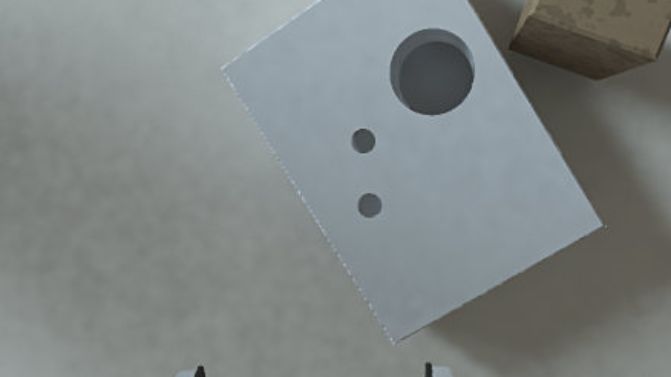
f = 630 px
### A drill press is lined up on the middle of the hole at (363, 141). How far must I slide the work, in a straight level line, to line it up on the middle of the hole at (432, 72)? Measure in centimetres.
2.3 centimetres.

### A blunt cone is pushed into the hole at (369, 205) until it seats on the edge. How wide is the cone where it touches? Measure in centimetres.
0.6 centimetres.

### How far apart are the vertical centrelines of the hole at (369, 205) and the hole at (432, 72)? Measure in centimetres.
3.5 centimetres.

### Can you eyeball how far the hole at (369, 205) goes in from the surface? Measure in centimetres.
0.4 centimetres.

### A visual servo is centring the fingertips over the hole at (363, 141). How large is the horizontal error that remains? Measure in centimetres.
4.2 centimetres.

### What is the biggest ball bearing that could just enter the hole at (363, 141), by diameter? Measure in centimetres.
0.6 centimetres.

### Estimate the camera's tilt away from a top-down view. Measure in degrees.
13°.

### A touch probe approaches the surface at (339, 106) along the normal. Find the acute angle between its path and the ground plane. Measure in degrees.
90°.

